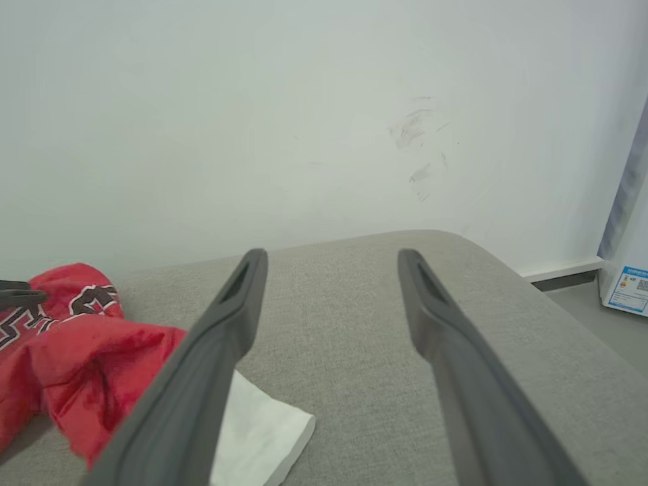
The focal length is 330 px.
Input: Does the pale wall at <234, 102> appear closer to the camera than point <551, 379> in this picture? Write 1 for yes and 0 for no.
Output: 0
Input: Find the difference in distance from the camera, point <163, 102> versus point <23, 445>. I need it in cm. Digits only.
Output: 29.8
Input: Going by depth from the camera, is point <283, 169> the nearer one relative to point <296, 363>? Write 1 for yes and 0 for no.
Output: 0
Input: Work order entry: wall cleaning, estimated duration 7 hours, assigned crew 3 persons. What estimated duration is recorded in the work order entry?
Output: The recorded estimated duration is 7 hours.
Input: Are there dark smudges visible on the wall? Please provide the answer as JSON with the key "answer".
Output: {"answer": "yes"}
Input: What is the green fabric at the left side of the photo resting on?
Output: The fabric at the left is red rather than green, and it rests on a grey surface.
Input: Please report the distance between the lens and point <136, 231>. I need it in cm. Digits only.
Output: 59.9
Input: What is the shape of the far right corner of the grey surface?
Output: Rounded
